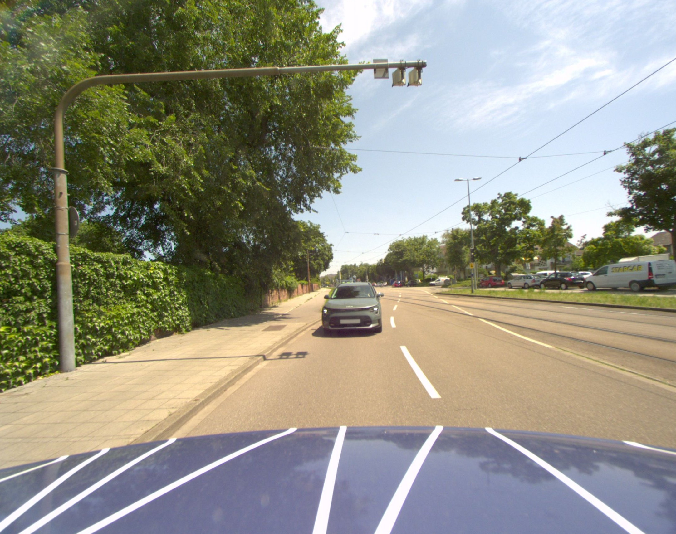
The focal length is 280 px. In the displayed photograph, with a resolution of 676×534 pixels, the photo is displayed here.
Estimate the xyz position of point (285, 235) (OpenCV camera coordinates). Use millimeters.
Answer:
(-2605, -1496, 14251)

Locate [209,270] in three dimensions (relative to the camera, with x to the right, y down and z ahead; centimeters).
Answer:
(-565, 17, 1268)

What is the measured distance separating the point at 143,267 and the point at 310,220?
188ft

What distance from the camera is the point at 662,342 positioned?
19.7ft

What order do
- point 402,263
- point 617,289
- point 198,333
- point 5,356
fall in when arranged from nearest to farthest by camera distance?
point 5,356 → point 198,333 → point 617,289 → point 402,263

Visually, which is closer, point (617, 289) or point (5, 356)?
point (5, 356)

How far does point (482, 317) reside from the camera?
11192 millimetres

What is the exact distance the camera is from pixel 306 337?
900 cm

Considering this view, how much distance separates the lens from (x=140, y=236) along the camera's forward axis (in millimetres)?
17600

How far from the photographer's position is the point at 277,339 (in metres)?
8.41

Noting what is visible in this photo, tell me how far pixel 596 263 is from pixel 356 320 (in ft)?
192

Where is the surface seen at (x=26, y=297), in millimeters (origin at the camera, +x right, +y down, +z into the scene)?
(-5162, 519, 4807)

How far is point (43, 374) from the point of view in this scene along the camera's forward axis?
489 centimetres

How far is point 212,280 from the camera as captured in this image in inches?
471

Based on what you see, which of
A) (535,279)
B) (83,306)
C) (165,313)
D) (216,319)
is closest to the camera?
(83,306)

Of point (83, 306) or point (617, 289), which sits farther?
point (617, 289)

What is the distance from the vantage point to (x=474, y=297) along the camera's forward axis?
20954 millimetres

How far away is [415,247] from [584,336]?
6140 cm

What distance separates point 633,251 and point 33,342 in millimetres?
66654

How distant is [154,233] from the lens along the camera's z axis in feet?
59.7

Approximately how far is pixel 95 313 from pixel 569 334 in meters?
11.5

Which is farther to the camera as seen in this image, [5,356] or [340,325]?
[340,325]

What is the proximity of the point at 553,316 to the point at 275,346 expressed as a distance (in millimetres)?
10098
